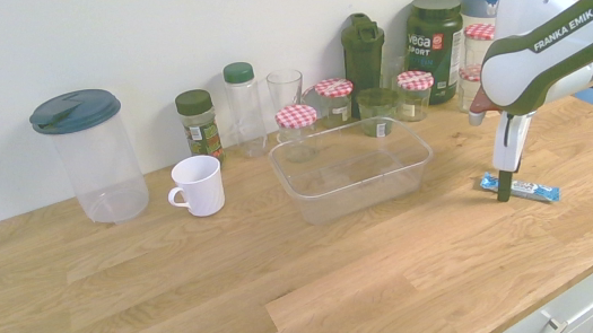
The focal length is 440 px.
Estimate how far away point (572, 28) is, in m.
0.447
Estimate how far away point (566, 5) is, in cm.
56.2
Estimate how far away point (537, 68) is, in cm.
49.7
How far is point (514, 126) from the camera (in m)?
0.648
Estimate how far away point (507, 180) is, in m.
0.739
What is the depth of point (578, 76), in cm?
53.4
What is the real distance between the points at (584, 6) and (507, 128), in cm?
22.6
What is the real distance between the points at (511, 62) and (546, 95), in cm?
5.7
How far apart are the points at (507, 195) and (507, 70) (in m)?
0.302
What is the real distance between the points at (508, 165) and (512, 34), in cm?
18.9
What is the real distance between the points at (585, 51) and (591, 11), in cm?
3.8
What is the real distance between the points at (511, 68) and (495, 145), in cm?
16.7
